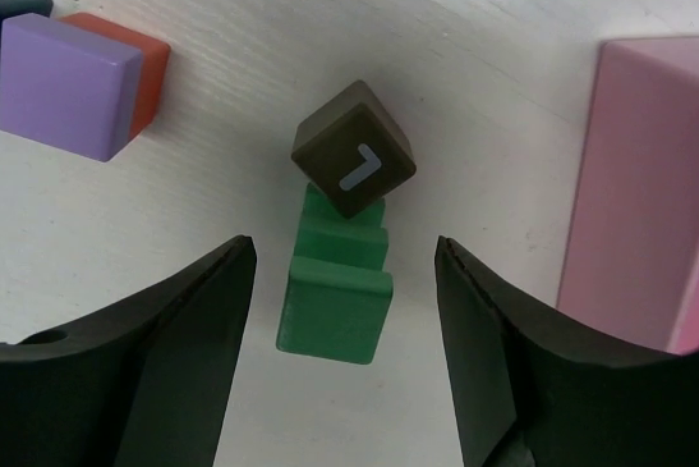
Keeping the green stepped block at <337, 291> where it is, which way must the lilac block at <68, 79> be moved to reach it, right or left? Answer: Right.
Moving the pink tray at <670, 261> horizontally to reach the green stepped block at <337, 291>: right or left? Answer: Left.
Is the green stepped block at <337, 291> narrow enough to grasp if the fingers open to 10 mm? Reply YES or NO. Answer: NO.
